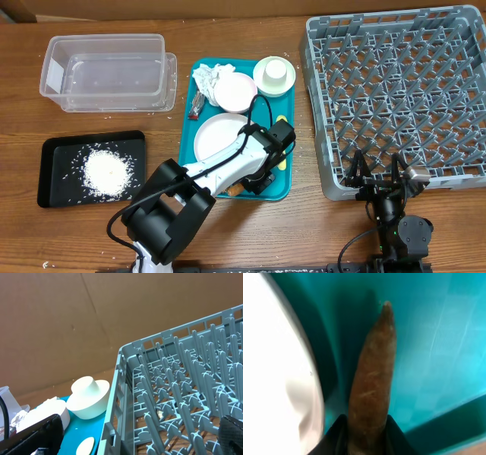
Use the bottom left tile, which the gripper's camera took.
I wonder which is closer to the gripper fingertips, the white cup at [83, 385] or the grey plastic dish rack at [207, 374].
The grey plastic dish rack
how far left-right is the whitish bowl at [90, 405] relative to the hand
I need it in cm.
11.9 cm to the left
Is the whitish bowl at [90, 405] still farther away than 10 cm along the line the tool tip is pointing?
Yep
